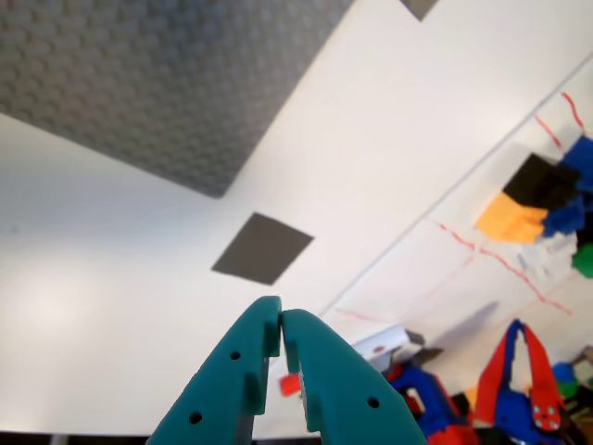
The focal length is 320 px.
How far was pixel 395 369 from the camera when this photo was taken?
359 mm

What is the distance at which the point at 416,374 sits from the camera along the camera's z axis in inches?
13.37

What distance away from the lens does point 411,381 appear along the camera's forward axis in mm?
338

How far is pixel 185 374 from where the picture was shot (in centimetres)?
28.0

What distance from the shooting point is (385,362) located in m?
0.336

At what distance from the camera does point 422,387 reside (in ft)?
1.083
